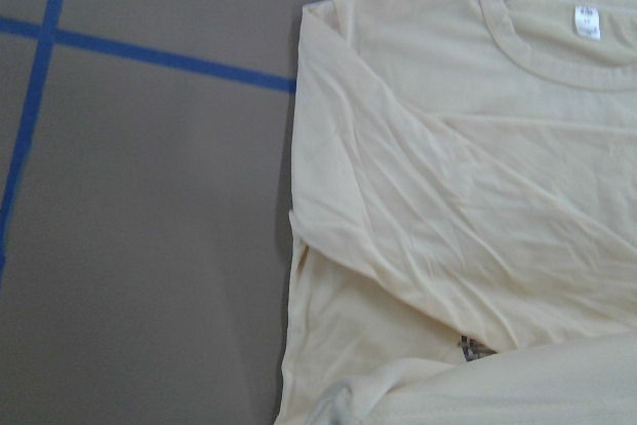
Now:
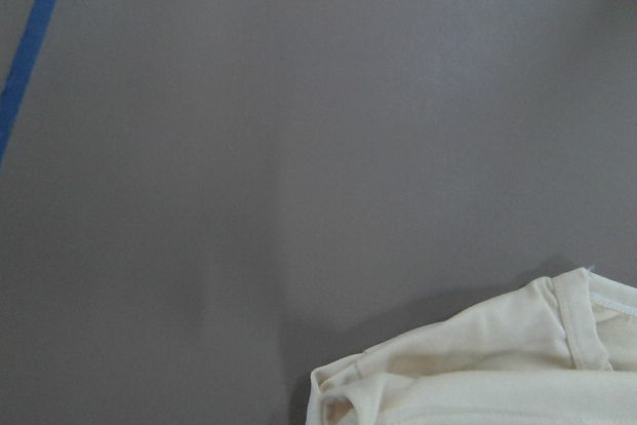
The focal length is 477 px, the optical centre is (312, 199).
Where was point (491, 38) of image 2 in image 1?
out of view
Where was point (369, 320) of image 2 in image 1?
out of view
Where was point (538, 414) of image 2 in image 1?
[454, 44]
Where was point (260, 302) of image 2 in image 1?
out of view
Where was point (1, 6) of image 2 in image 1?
out of view
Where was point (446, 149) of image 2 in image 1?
out of view
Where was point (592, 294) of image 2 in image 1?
out of view
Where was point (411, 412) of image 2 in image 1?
[367, 34]
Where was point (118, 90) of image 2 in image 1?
out of view
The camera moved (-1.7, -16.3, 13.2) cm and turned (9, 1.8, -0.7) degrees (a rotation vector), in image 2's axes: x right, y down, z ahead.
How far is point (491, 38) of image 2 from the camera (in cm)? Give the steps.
In image 1: out of view, so can't triangulate
Estimated depth ≈ 28.4 cm
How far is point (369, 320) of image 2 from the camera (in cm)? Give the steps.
In image 1: out of view, so can't triangulate
Estimated depth ≈ 23.5 cm
